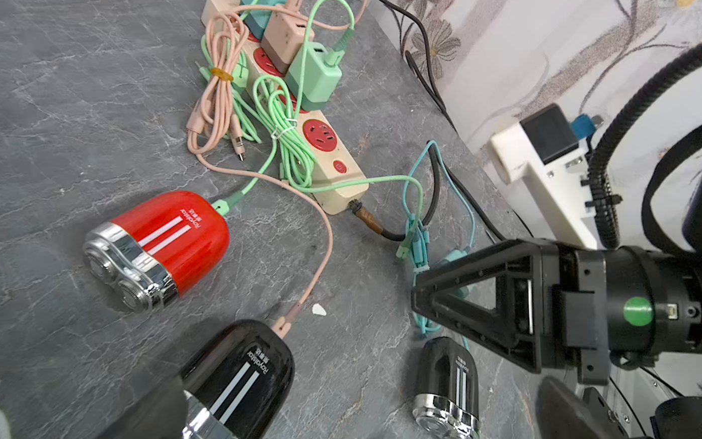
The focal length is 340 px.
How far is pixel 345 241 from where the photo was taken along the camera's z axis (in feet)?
1.05

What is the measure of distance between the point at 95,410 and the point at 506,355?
0.22 m

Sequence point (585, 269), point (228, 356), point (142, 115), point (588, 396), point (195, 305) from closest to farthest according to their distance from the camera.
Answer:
point (585, 269)
point (228, 356)
point (195, 305)
point (142, 115)
point (588, 396)

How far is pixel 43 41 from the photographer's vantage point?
0.819ft

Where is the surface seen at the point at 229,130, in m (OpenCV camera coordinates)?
(-0.101, -0.071, 0.285)

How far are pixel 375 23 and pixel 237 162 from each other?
475mm

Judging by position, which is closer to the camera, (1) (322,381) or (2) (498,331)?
(2) (498,331)

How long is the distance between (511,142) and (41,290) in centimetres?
26.9

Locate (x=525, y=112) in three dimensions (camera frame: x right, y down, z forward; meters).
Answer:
(0.300, -0.173, 0.562)

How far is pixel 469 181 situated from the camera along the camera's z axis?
52.3 cm

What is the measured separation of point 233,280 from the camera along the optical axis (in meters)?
0.24

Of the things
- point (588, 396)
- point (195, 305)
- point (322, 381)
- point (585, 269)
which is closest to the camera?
point (585, 269)

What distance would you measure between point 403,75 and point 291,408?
51.7 centimetres

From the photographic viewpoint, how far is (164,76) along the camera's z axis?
0.29m

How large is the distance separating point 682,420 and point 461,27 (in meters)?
0.58

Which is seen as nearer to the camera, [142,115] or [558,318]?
[558,318]

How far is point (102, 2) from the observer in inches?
11.65

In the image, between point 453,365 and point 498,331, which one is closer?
point 498,331

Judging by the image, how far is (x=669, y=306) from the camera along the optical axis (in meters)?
0.17

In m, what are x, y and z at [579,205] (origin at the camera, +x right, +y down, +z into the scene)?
(0.131, -0.008, 0.188)

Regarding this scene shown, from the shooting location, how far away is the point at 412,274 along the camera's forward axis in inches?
13.73

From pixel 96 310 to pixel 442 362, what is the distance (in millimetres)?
237

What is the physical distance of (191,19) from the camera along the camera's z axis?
1.145ft
